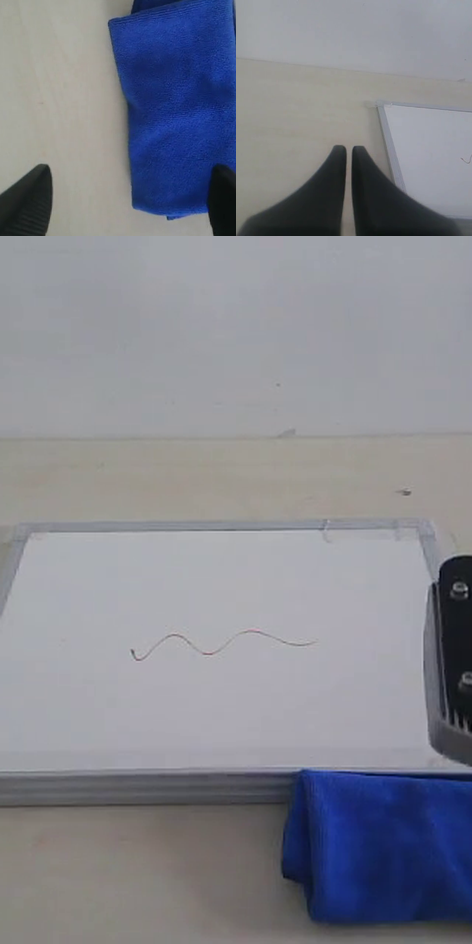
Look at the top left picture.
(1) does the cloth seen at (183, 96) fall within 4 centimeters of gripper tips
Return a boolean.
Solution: false
